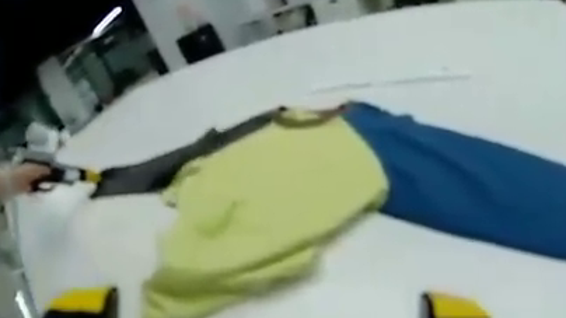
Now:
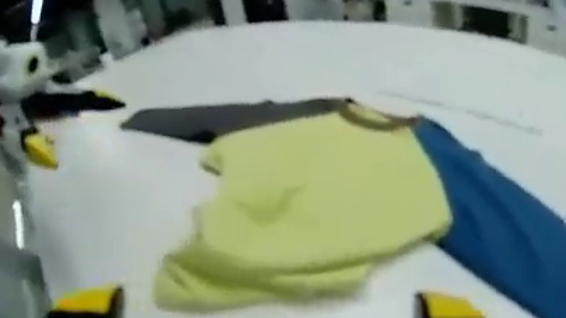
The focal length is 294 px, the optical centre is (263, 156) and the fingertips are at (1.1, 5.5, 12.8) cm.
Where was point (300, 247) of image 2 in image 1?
[249, 248]
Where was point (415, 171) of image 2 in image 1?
[349, 152]
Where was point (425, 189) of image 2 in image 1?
[360, 165]
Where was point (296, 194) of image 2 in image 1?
[242, 205]
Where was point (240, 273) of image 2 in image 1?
[203, 284]
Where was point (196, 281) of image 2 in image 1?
[169, 301]
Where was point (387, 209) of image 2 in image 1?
[325, 193]
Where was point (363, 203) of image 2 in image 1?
[303, 195]
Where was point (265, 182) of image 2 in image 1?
[215, 203]
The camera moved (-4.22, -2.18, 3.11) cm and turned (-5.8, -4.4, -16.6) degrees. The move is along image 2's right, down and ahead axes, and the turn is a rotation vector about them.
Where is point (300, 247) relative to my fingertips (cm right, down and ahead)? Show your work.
Match in image 1: (249, 248)
Lens distortion: small
Corrected for the turn = (249, 248) rotated by (5.8, 4.4, 16.6) degrees = (251, 212)
Parallax in x = 251 − 300 = -49 px
Pixels from centre = 251 − 263 = -12 px
Depth = (focal length × move right − pixels from centre × move ahead) ÷ parallax = (294 × (-4.22) − (-12) × 3.11) ÷ (-49) = (-1240.68 − (-37.32)) ÷ (-49) = -1203.36 ÷ (-49) = 24.6 cm
Right of the camera ≈ 3.2 cm
Down from the camera ≈ 7.9 cm
From the fingertips = (right, down, depth) − fingertips = (3.2, 7.9, 24.6) − (1.1, 5.5, 12.8) = (2.1, 2.4, 11.8) cm
Is that point where the fingertips would close? no
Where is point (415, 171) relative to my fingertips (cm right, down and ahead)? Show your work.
Match in image 1: (349, 152)
Lens distortion: too large to triangulate
Depth by eye ≈ 29.5 cm
Right of the camera ≈ 16.9 cm
Down from the camera ≈ 1.7 cm
From the fingertips = (right, down, depth) − fingertips = (16.9, 1.7, 29.5) − (1.1, 5.5, 12.8) = (15.8, -3.8, 16.7) cm
Is that point where the fingertips would close? no
